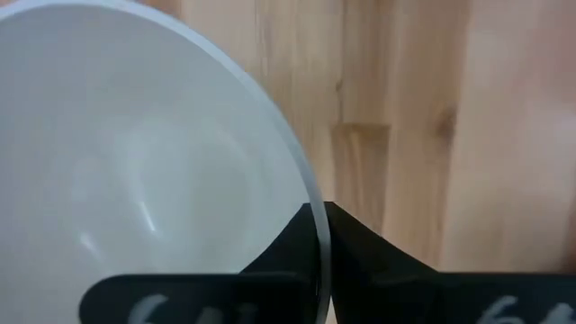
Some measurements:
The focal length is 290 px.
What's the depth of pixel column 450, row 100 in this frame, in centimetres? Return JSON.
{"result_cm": 18.8}
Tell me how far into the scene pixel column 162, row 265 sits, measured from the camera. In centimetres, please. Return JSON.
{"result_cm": 14.2}
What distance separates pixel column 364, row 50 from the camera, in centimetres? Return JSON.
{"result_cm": 18.2}
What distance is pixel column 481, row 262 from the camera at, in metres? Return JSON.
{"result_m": 0.215}
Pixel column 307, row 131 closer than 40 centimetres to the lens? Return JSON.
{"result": true}
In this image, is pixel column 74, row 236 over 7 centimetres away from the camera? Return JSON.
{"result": true}
